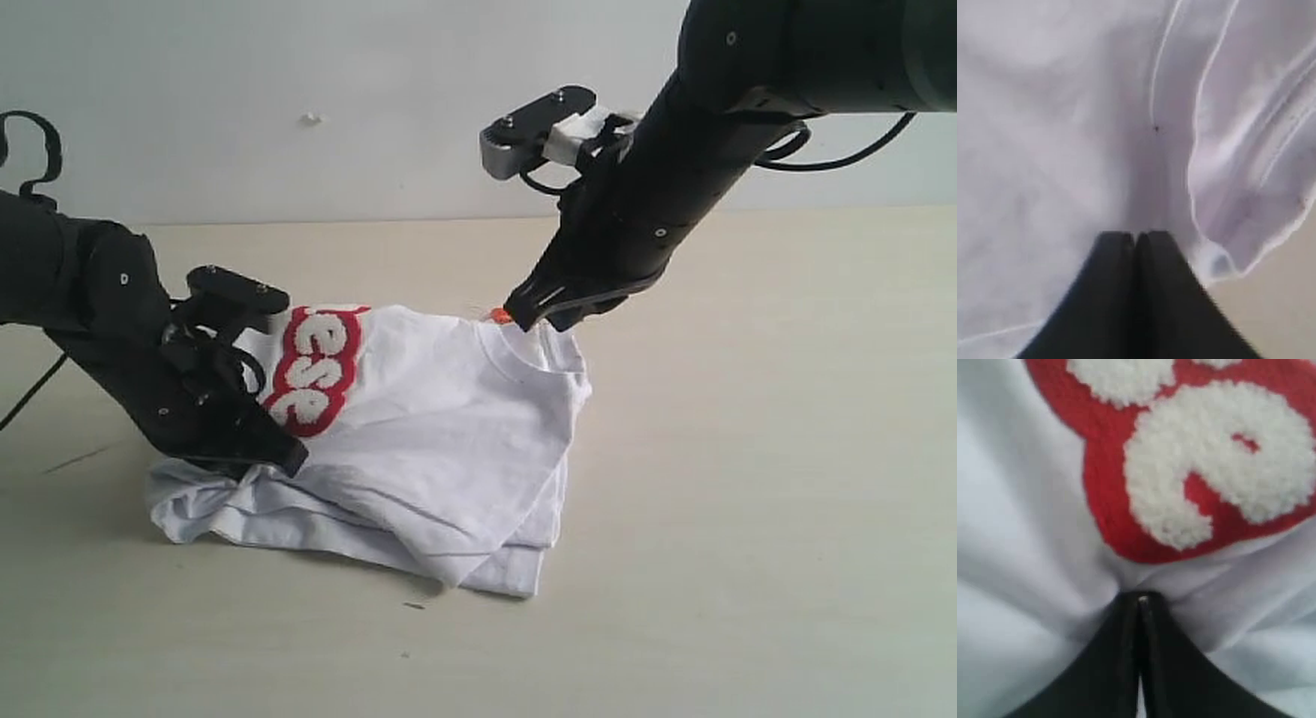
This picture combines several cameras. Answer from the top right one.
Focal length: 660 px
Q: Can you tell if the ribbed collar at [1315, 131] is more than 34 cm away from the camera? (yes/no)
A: No
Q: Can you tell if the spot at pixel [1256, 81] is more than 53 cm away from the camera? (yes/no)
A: No
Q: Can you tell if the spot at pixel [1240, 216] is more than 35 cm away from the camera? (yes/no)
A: No
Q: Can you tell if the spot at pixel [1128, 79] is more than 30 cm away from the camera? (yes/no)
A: No
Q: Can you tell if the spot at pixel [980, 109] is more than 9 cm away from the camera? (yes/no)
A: Yes
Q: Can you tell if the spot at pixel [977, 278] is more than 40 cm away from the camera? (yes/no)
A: No
